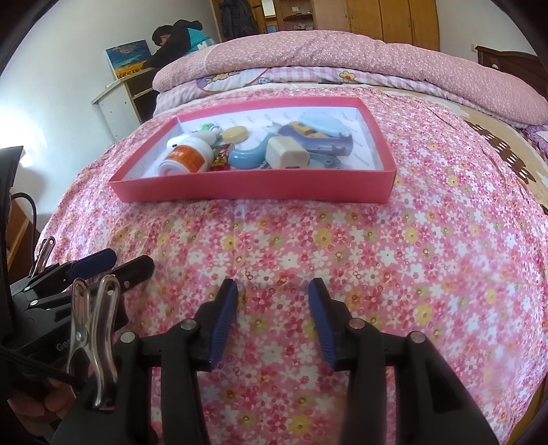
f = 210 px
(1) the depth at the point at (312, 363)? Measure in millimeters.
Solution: 97 millimeters
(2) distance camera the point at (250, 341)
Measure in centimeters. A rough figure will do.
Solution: 11 centimeters
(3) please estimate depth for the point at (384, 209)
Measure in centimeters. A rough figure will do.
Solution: 15 centimeters
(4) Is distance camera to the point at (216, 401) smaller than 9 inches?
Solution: yes
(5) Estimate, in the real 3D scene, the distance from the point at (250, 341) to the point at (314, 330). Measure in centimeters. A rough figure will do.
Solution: 4 centimeters
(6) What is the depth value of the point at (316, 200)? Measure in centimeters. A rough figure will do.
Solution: 16 centimeters
